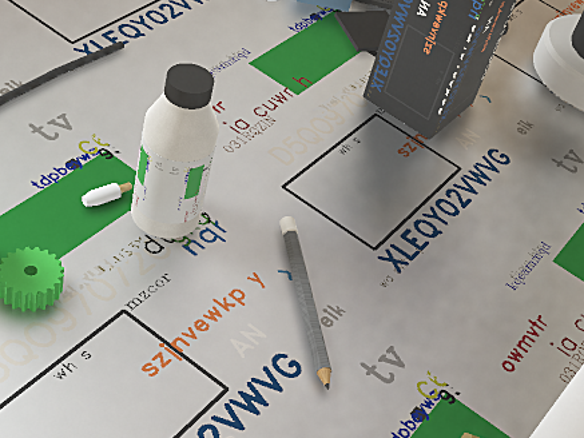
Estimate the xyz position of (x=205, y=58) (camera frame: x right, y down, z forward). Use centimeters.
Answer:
(-7.3, -13.6, 88.0)

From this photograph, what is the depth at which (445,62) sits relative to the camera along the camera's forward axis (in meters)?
0.82

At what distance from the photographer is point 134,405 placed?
0.63 metres

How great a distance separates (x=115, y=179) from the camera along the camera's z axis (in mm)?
759

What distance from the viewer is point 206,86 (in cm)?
65.7

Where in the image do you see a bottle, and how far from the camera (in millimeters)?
[175, 154], 673 millimeters

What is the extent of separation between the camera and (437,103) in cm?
84.3

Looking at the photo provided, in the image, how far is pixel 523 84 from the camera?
95.5cm

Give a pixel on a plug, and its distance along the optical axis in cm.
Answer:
[104,194], 73.3 cm

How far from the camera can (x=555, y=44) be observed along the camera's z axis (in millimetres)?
950

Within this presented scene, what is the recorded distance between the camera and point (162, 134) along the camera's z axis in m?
0.67
